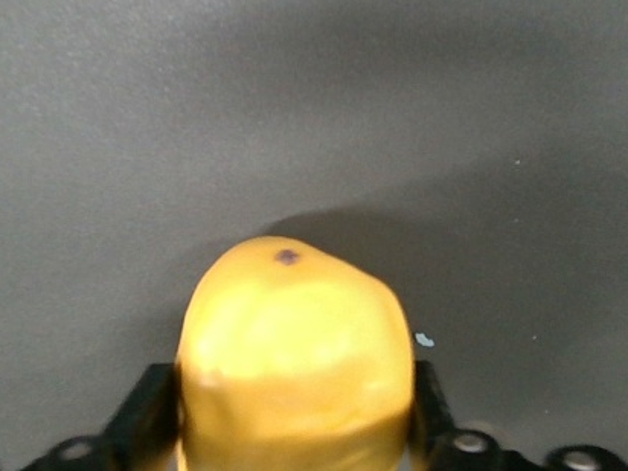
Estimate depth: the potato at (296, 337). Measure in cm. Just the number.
13.1
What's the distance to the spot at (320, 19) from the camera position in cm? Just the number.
14.7
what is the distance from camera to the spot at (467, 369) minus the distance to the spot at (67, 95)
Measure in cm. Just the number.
3.0
